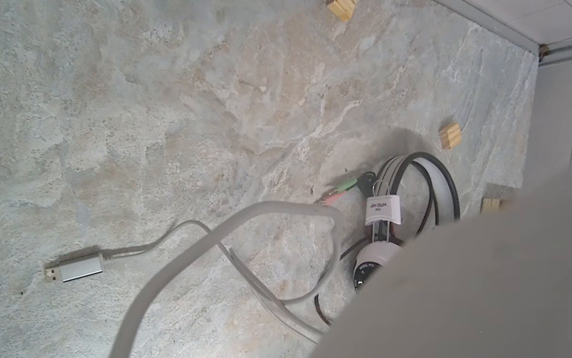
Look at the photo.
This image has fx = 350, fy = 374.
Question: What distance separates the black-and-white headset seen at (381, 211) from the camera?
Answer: Roughly 44.7 centimeters.

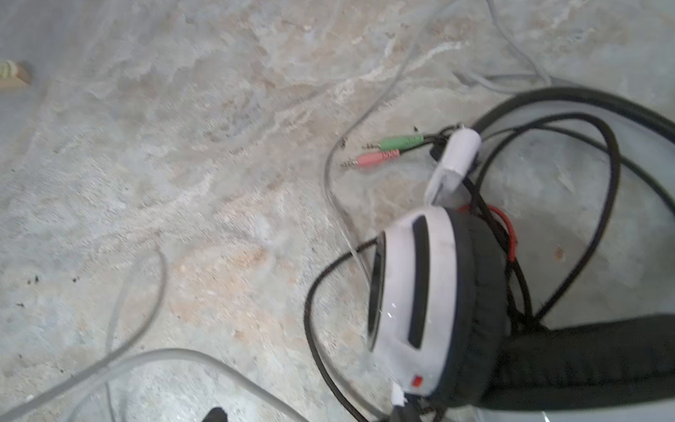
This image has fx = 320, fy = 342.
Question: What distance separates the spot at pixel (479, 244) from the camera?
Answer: Roughly 15.3 centimeters.

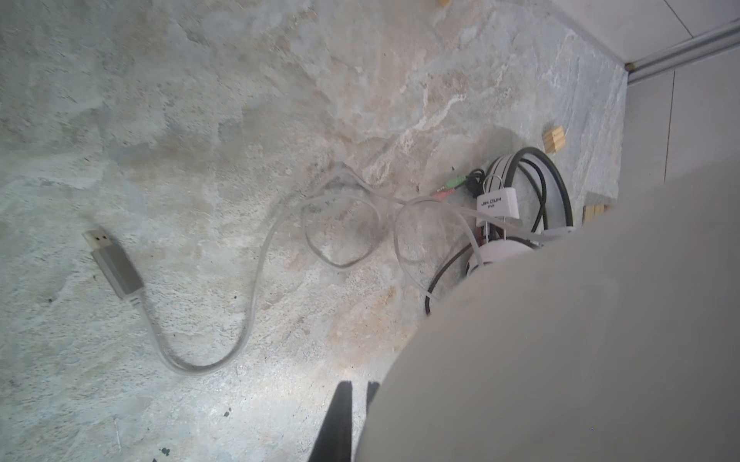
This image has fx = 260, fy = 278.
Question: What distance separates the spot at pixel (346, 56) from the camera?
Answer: Roughly 25.0 centimeters.

